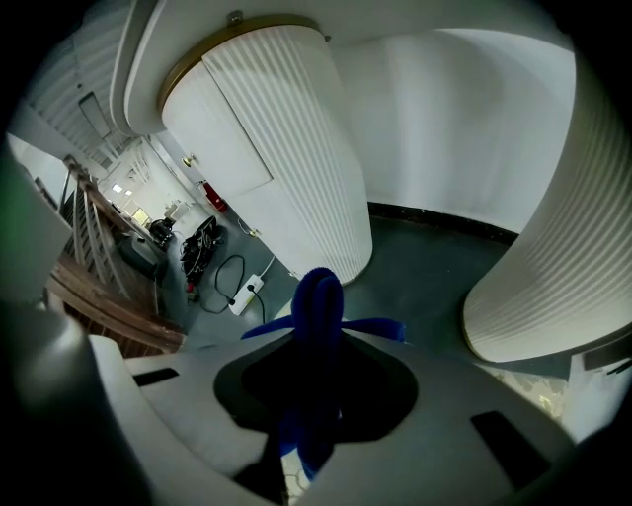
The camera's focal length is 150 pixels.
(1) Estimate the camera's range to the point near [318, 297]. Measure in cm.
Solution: ~9.8 centimetres.
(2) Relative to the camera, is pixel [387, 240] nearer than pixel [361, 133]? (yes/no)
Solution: No.
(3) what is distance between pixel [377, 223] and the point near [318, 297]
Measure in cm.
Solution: ~73.1 centimetres.
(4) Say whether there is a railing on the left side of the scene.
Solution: Yes, a railing with upright bars is visible on the left.
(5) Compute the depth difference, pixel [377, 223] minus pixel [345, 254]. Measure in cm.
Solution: ~27.7 centimetres.
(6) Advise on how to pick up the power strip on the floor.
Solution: Grip it by its solid white body rather than pulling on the attached cables.
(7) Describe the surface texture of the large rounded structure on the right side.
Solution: It is covered in narrow vertical ridges and grooves.
